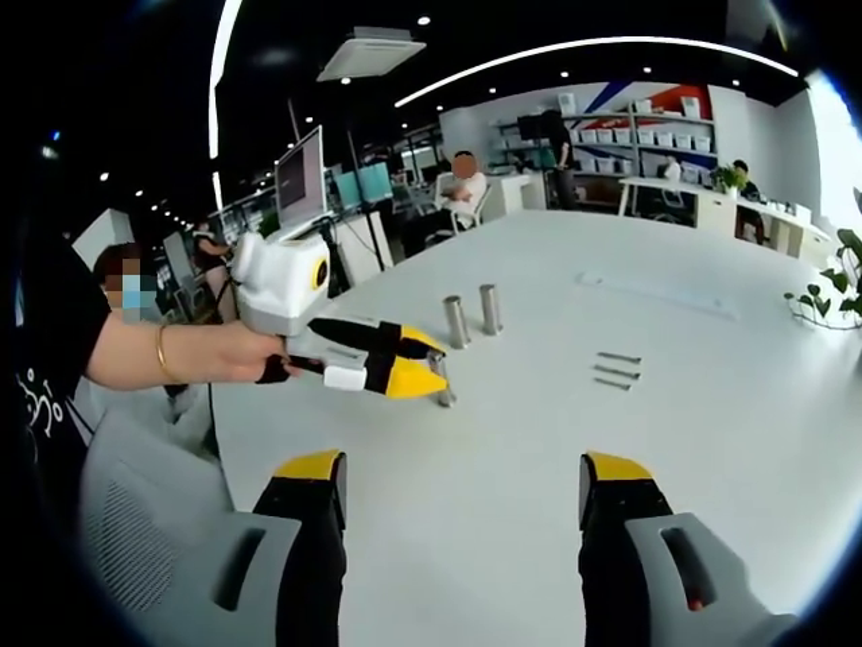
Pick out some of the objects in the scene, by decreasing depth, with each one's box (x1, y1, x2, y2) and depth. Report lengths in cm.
1. white storage bin: [597, 158, 616, 175], 384.3 cm
2. white storage bin: [637, 128, 655, 146], 301.2 cm
3. computer monitor: [275, 127, 327, 226], 66.3 cm
4. metal cylinder: [443, 295, 470, 349], 34.8 cm
5. metal cylinder: [479, 284, 502, 336], 34.0 cm
6. metal cylinder: [428, 352, 457, 407], 27.2 cm

